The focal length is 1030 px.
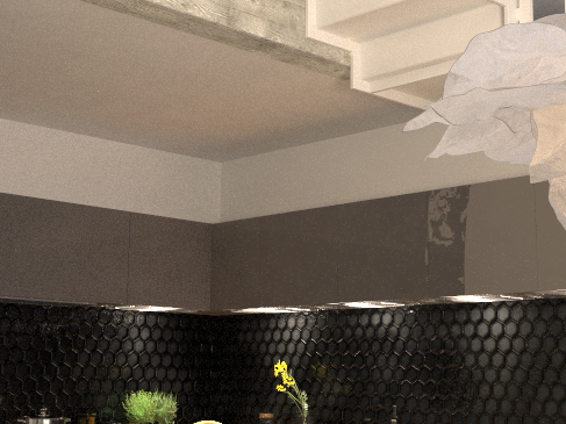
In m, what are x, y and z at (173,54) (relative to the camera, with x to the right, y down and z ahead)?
(-0.49, -0.70, 4.55)

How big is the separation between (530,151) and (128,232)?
12.9 ft

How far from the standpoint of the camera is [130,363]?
6.14 m

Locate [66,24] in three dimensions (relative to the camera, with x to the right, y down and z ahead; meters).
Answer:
(-0.89, -0.77, 4.18)

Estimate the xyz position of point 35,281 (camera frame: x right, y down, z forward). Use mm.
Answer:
(-1295, 364, 5357)

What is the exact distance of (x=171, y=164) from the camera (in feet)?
21.4

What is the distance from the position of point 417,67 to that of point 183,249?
7.02ft

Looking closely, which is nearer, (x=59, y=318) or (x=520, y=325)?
(x=520, y=325)

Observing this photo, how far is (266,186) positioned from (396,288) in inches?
62.1

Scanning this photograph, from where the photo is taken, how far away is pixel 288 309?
19.3 ft

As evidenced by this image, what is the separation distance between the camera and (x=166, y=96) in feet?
17.2

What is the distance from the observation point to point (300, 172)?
6275mm

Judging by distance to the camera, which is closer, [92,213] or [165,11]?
[165,11]

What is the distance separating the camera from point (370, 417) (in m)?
5.63

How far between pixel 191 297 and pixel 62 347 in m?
0.80

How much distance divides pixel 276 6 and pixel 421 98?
0.98m

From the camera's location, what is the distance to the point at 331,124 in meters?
5.79

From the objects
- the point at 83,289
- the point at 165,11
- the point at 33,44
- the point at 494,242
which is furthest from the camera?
the point at 83,289

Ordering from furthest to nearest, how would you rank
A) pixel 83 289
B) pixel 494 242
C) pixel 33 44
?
pixel 83 289 > pixel 494 242 > pixel 33 44

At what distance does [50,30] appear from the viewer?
4.25 m

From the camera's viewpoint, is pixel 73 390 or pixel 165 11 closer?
pixel 165 11

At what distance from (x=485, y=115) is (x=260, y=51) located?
109 inches

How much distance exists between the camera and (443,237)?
16.4 ft
